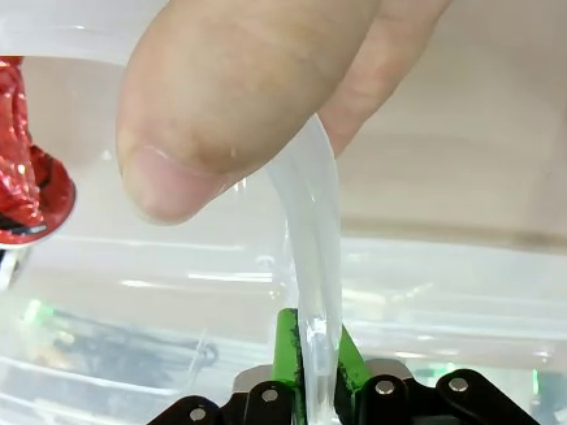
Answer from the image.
Is pixel (395, 202) or is pixel (446, 328) the farther one from the camera?
Answer: pixel (395, 202)
Order pixel (449, 30) and pixel (99, 157) by distance to the camera: which is closest?
Answer: pixel (449, 30)
Would you say pixel (425, 108) sits under 30 inches away from the camera?
Answer: yes
Hey, which is nearer the camera, pixel (91, 163) or pixel (444, 26)?
Answer: pixel (444, 26)
If I drew a straight line from pixel (444, 26) to pixel (446, 328), how long would it be, in inches?
Answer: 7.7 inches
